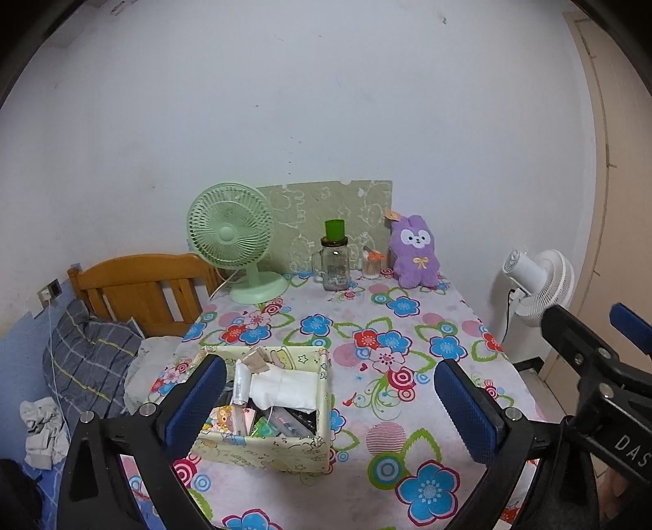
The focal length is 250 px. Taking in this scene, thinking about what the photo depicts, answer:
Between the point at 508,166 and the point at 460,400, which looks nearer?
the point at 460,400

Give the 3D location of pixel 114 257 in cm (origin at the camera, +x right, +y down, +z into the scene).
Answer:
(-90.8, -11.4, 77.2)

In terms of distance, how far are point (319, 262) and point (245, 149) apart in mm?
424

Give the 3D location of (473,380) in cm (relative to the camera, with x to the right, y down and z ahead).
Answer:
(25.8, 16.9, 36.8)

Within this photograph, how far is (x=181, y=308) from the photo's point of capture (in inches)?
33.56

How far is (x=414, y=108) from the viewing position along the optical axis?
58.2cm

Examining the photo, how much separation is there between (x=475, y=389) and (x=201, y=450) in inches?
12.67

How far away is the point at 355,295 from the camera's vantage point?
66.2 centimetres

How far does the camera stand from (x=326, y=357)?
332 millimetres

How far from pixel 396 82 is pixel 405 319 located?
2.222 ft

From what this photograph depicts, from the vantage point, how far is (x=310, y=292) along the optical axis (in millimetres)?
693

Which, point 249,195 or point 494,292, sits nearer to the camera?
point 249,195

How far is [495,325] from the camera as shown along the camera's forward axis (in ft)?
3.065

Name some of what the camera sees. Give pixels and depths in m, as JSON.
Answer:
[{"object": "folded white cloth", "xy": [285, 389], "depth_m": 0.297}]

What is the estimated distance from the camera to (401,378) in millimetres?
399

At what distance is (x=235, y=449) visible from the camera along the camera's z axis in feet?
0.745

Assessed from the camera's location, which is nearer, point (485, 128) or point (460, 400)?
point (460, 400)

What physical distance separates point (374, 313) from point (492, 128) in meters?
0.739
